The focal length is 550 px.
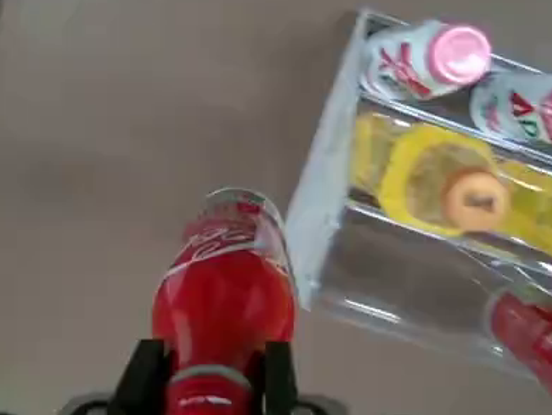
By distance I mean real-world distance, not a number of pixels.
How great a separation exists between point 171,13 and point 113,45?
2.63 inches

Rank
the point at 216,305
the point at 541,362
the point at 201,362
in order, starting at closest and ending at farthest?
the point at 201,362 → the point at 216,305 → the point at 541,362

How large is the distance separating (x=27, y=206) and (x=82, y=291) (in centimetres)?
10.8

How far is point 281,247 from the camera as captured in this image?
215 millimetres

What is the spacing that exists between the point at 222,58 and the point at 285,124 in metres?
0.09

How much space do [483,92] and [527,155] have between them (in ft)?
0.27

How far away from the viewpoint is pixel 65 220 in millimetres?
571

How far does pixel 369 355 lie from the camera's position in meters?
0.62

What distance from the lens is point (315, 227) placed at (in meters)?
0.43

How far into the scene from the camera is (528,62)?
0.56m

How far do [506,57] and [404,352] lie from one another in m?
0.33

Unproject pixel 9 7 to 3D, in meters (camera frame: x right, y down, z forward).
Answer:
(-0.266, -0.199, 0.524)

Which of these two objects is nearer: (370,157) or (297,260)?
(370,157)

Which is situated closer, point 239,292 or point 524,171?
point 239,292

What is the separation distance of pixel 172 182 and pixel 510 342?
0.35m

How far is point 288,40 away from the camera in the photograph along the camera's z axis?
544mm

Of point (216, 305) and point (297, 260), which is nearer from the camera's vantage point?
point (216, 305)

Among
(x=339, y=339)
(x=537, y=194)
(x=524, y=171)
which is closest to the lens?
(x=537, y=194)

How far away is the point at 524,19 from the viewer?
0.55 meters

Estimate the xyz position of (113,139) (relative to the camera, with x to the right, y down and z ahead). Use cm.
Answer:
(-16.8, -7.1, 55.6)

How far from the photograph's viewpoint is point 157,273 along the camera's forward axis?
0.59 meters

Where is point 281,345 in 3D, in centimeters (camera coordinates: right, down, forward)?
(0.1, 3.6, 14.3)

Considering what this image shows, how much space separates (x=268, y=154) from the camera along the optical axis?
56.6 centimetres
